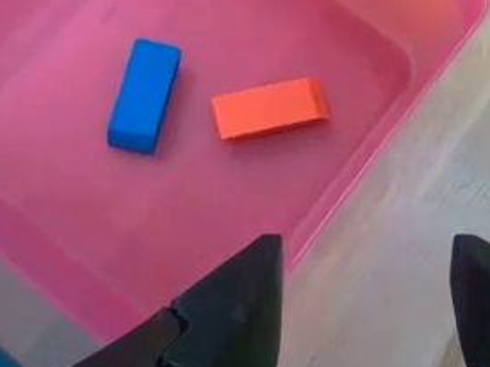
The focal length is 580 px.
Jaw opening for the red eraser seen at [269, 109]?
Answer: 20 mm.
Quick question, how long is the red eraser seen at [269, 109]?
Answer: 50 mm.
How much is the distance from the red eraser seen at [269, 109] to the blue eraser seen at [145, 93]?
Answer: 55 mm.
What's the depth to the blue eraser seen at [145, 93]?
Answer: 251 mm.
